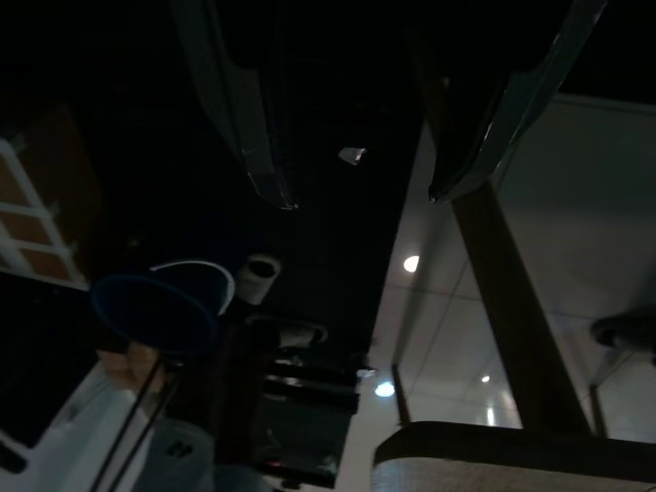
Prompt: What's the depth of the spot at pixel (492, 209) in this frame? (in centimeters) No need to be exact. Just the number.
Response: 41

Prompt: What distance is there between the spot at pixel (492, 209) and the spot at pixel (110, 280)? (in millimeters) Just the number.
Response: 783

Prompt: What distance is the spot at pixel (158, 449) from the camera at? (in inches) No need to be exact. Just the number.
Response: 34

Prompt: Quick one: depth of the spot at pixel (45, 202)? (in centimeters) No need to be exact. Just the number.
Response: 78

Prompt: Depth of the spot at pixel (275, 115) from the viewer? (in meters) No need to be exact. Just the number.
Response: 0.08

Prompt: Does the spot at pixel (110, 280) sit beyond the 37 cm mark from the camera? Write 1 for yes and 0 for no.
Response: 1

